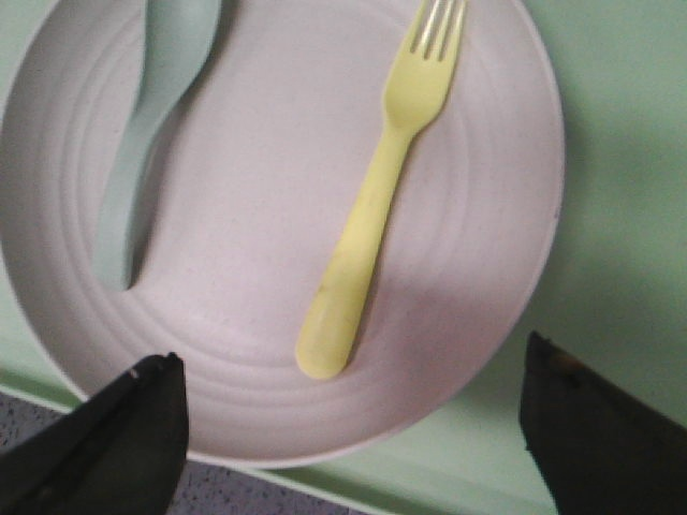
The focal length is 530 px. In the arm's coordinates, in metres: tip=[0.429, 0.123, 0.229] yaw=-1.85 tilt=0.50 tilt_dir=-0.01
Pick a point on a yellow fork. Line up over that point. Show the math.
Yellow fork: at (419, 81)
Where the gripper would land: (388, 351)
Error right in the image ≈ 0.017 m
Error up in the image ≈ 0.111 m
Image right, in the arm's axes = (cos(yaw), sin(yaw)) = (cos(-1.85), sin(-1.85)) = (-0.276, -0.961)
Image up, in the arm's axes = (-sin(yaw), cos(yaw)) = (0.961, -0.276)
Move = error right × image right + error up × image up = 0.017 × (-0.276, -0.961) + 0.111 × (0.961, -0.276) = (0.102, -0.047) m
New position = tip + move = (0.429, 0.123) + (0.102, -0.047) = (0.531, 0.076) m
Distance to move = √(0.102² + (-0.047)²) = 0.112 m
Lined up already (within 0.02 m)? 0.112 ≥ 0.02, so no
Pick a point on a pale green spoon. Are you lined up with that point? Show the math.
Pale green spoon: at (179, 26)
Where the gripper would land: (388, 351)
Error right in the image ≈ -0.086 m
Error up in the image ≈ 0.144 m
Image right, in the arm's axes = (cos(yaw), sin(yaw)) = (cos(-1.85), sin(-1.85)) = (-0.276, -0.961)
Image up, in the arm's axes = (-sin(yaw), cos(yaw)) = (0.961, -0.276)
Move = error right × image right + error up × image up = -0.086 × (-0.276, -0.961) + 0.144 × (0.961, -0.276) = (0.162, 0.043) m
New position = tip + move = (0.429, 0.123) + (0.162, 0.043) = (0.591, 0.166) m
Distance to move = √(0.162² + 0.043²) = 0.168 m
Lined up (within 0.02 m)? 0.168 ≥ 0.02, so no
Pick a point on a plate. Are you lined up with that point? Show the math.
Plate: at (265, 149)
Where the gripper would land: (388, 351)
Error right in the image ≈ -0.051 m
Error up in the image ≈ 0.088 m
Image right, in the arm's axes = (cos(yaw), sin(yaw)) = (cos(-1.85), sin(-1.85)) = (-0.276, -0.961)
Image up, in the arm's axes = (-sin(yaw), cos(yaw)) = (0.961, -0.276)
Move = error right × image right + error up × image up = -0.051 × (-0.276, -0.961) + 0.088 × (0.961, -0.276) = (0.099, 0.025) m
New position = tip + move = (0.429, 0.123) + (0.099, 0.025) = (0.528, 0.148) m
Distance to move = √(0.099² + 0.025²) = 0.102 m
Lined up (within 0.02 m)? 0.102 ≥ 0.02, so no
